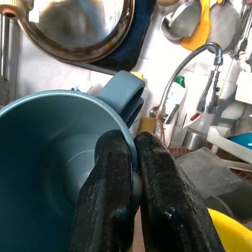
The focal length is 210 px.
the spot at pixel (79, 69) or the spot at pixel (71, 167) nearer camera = the spot at pixel (71, 167)
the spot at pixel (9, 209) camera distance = 11.0 cm
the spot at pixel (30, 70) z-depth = 50.0 cm
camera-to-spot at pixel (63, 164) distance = 15.7 cm
